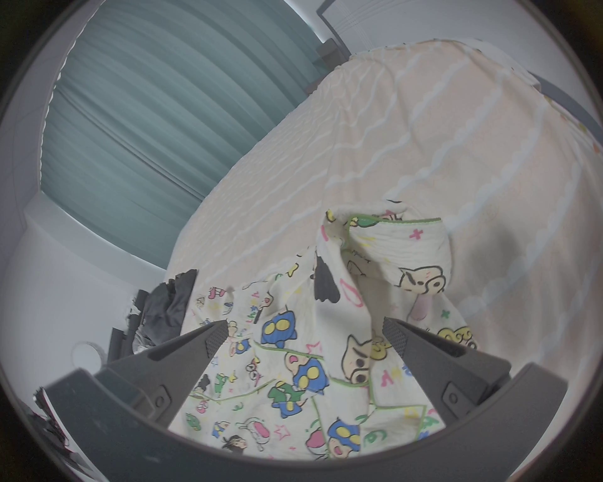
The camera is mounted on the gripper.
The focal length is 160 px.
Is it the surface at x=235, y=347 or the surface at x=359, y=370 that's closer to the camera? the surface at x=359, y=370
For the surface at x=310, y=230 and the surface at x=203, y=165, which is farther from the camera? the surface at x=203, y=165
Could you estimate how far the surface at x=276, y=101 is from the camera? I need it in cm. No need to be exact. ~104 centimeters
